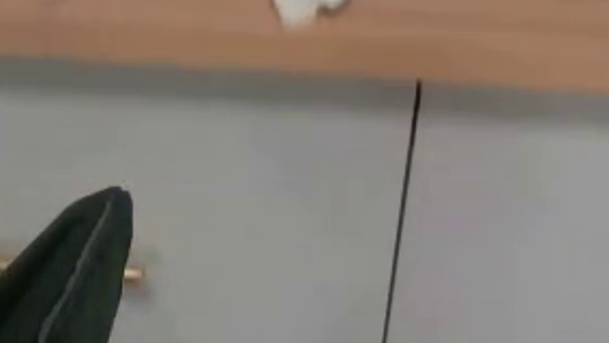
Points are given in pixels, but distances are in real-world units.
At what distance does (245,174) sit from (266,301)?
10.2 cm

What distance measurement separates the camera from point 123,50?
11.68 inches

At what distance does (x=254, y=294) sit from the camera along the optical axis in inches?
16.43

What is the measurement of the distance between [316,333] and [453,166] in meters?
0.16

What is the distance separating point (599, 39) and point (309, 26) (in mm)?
124

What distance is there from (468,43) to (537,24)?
35mm

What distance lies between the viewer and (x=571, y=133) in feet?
1.07

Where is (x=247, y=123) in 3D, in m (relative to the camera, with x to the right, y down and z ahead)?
(-0.026, -0.022, 0.334)

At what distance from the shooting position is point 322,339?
444 millimetres

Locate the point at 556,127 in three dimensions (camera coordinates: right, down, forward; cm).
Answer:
(11.9, -2.1, 32.4)

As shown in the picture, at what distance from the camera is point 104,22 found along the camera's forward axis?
29.0cm

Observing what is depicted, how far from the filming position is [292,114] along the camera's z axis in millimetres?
328

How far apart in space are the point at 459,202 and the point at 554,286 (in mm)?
92

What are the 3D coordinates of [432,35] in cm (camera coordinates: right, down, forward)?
(5.3, -5.6, 29.2)

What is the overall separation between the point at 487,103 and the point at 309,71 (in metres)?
0.08

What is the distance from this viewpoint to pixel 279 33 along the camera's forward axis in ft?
0.95

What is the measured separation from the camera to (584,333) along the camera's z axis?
427 mm

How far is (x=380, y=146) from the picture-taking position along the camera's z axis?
33.8cm
